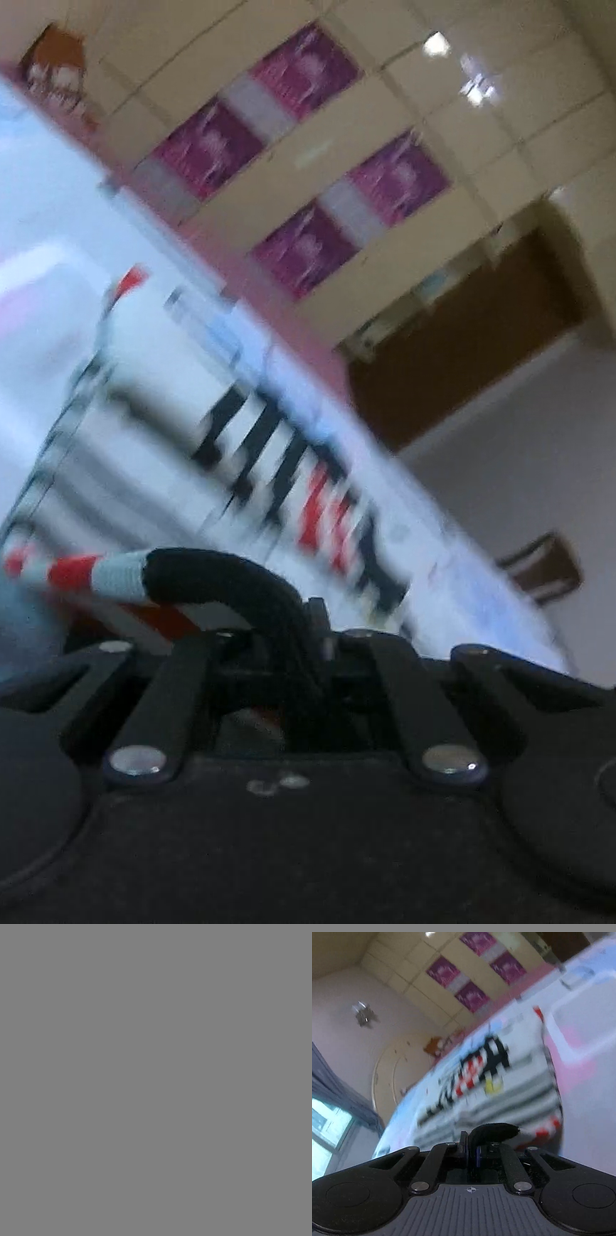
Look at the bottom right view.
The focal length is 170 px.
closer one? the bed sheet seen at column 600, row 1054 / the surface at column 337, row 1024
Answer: The bed sheet seen at column 600, row 1054 is closer.
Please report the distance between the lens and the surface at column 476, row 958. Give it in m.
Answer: It's roughly 2.200 metres from the lens.
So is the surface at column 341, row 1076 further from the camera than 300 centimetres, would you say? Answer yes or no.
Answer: no
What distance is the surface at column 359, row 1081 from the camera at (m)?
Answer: Somewhere near 1.519 metres.
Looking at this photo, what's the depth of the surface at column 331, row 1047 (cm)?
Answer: 141.4 centimetres, roughly.
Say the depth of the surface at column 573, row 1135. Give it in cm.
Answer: Its depth is about 18.0 centimetres.
